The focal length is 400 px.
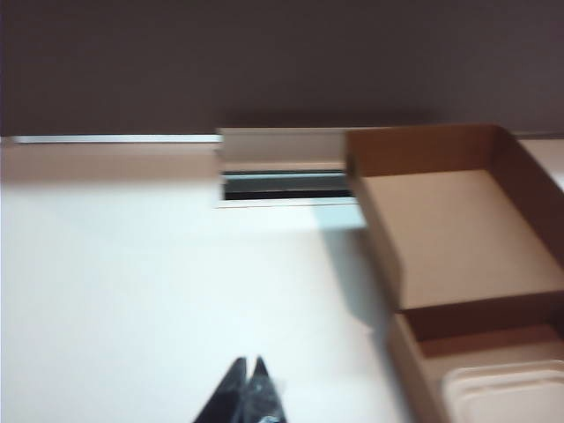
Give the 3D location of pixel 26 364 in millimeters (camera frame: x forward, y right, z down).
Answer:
(374, -245, 142)

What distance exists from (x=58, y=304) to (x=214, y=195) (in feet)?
0.750

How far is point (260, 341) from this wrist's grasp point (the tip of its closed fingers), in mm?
326

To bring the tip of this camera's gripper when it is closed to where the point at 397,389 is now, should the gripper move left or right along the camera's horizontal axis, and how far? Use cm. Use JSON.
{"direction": "right", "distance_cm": 11.2}

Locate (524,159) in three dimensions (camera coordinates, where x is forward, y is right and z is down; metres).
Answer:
(0.477, 0.279, -0.062)

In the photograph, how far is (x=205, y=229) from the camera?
512 mm

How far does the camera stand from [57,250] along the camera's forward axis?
471mm

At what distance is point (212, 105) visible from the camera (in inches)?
23.42

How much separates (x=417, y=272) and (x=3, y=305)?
0.428 m

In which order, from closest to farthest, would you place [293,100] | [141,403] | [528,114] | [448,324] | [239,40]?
[141,403] < [448,324] < [239,40] < [293,100] < [528,114]

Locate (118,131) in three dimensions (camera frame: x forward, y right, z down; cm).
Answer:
(61.3, -26.1, -12.4)

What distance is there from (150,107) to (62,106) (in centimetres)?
12.1

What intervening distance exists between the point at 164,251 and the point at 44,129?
29.8 cm

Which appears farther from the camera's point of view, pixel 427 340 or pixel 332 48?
pixel 332 48

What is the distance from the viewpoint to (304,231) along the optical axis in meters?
0.521

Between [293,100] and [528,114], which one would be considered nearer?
[293,100]

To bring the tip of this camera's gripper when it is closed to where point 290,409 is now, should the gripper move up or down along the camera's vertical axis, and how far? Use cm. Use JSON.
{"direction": "down", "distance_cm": 13.9}

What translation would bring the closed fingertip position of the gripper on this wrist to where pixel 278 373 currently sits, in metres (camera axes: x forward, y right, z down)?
(0.290, -0.002, 0.116)

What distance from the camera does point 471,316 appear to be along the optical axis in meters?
0.407

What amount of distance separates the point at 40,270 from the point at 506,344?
0.513 m

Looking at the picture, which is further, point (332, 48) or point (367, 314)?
point (332, 48)

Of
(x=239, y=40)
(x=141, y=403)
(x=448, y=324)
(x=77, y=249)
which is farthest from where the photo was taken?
(x=239, y=40)

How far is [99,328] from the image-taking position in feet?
1.330

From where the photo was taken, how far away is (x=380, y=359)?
403mm

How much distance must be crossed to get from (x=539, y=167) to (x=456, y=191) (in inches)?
3.62

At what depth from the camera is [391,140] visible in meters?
0.492

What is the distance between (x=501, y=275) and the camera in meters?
0.417
